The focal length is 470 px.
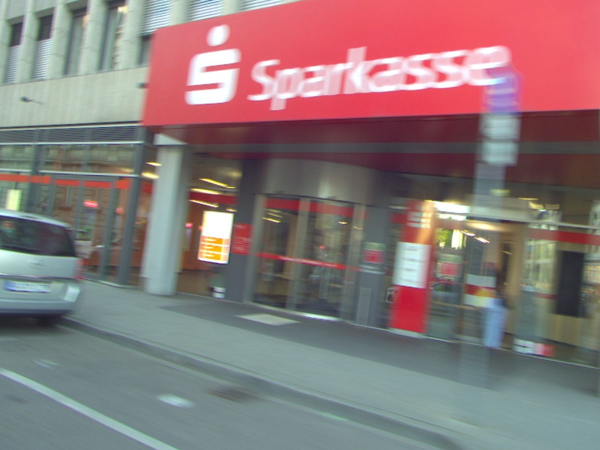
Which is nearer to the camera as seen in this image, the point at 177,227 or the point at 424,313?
the point at 424,313

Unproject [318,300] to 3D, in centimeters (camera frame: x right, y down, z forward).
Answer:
(61, 234, 1510)

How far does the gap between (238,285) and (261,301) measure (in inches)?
61.5

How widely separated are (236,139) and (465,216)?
4962 mm

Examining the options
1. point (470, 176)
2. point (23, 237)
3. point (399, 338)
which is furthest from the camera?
point (470, 176)

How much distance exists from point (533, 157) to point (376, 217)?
3.64 m

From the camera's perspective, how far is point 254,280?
11.3 meters

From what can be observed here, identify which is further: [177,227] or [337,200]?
[177,227]

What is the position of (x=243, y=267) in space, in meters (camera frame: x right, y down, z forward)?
(-1.34, 0.99, 11.49)

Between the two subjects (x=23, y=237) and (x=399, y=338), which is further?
(x=399, y=338)

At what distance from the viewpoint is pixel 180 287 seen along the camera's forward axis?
41.3 feet

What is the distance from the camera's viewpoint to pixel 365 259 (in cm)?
1045

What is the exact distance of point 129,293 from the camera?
36.3ft

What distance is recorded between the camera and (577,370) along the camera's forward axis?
8.12m

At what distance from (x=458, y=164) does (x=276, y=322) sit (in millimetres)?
4513

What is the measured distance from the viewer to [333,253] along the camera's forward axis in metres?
10.5

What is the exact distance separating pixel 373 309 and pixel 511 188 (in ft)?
13.1

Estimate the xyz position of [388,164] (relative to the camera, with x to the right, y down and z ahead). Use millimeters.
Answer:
(1843, -1196, 9783)

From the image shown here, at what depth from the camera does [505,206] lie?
959 cm

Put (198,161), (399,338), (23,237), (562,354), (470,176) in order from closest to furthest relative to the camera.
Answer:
1. (23,237)
2. (399,338)
3. (470,176)
4. (562,354)
5. (198,161)

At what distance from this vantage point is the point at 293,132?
8468mm

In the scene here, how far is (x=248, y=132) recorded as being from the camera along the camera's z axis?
29.6 ft

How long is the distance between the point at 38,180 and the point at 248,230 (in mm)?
6993
